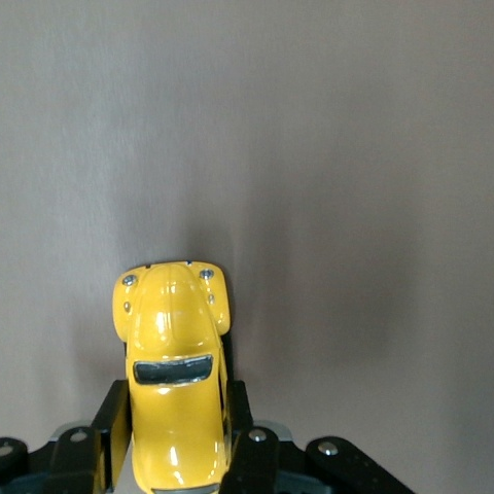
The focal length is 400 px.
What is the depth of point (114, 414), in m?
0.135
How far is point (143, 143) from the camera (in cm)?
16.8
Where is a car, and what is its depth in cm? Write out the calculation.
Pixel: (172, 329)
Edges: (128, 382), (226, 370)
Size in pixels = sqrt((226 - 128)^2 + (382 - 370)^2) = 99 px
Real size: about 3.7 cm
Distance from the camera = focal length * real size / size in pixels = 400 * 3.7 / 99 = 14.9 cm
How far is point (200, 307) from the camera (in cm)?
14.9
